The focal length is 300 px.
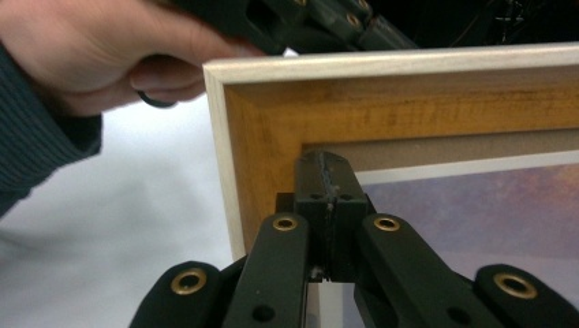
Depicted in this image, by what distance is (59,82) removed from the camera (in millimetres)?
126

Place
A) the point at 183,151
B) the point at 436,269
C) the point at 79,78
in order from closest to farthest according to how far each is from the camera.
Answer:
the point at 436,269 → the point at 79,78 → the point at 183,151

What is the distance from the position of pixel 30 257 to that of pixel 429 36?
1.54 m

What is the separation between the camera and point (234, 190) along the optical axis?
3.52 inches

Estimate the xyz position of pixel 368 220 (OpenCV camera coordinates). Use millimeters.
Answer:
(19, 14, 72)

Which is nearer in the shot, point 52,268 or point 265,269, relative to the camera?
point 265,269

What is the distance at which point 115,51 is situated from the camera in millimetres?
115

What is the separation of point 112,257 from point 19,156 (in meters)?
0.14

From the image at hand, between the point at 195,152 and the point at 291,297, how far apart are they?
0.980ft

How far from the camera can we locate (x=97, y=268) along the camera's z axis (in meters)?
0.24

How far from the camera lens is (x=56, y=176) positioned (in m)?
0.30

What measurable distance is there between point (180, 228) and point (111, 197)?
0.09 metres

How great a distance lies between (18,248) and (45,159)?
18.0cm

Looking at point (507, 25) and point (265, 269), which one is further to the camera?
point (507, 25)

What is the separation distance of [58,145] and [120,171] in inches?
7.37

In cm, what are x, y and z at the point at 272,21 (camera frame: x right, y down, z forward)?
(-0.6, -4.8, 10.0)

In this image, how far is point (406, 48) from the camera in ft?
0.36

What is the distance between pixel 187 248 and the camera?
9.89 inches

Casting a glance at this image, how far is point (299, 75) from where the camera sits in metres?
0.10

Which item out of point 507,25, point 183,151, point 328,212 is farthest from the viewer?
point 507,25

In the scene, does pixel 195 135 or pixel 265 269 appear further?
pixel 195 135

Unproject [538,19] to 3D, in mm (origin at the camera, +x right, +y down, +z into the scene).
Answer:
(1196, -688, 1414)

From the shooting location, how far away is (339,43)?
0.10 meters
